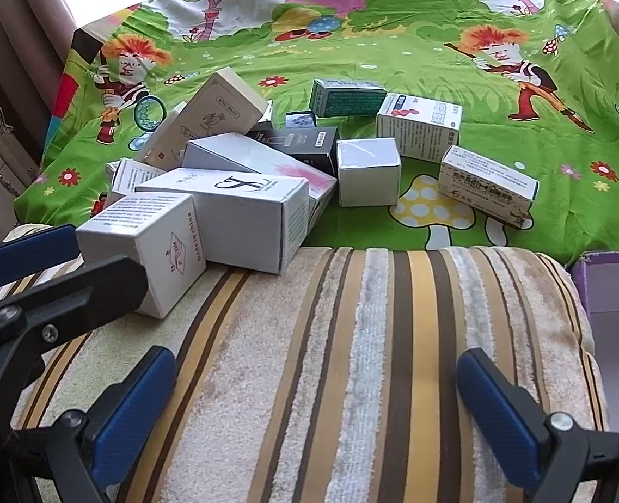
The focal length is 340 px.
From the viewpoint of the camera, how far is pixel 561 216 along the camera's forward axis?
0.212m

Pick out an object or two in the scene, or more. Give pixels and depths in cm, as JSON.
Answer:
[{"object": "cube box", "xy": [142, 249], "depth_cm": 11.4}, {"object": "cushion", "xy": [338, 401], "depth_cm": 9.6}]

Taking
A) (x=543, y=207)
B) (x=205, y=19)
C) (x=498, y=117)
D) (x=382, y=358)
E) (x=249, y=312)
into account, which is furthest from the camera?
(x=205, y=19)

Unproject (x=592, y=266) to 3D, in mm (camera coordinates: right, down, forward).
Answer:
(207, 11, 182)

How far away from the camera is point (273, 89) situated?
1.258ft

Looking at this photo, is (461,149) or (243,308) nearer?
(243,308)

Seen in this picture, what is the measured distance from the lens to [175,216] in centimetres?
13.3

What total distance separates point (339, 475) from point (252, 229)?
10.5 centimetres

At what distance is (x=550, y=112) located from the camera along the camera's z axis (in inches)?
11.33

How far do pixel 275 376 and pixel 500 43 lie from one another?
1.791ft

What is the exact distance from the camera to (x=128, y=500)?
6.9cm

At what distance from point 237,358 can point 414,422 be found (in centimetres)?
6.2

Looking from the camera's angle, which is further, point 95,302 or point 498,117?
point 498,117

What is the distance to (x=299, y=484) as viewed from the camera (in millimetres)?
77

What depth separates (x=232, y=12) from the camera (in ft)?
1.688

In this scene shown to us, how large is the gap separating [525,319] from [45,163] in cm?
55.7

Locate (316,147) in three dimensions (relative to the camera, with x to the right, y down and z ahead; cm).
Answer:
(0.5, -7.6, 23.8)

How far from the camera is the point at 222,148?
0.635 ft
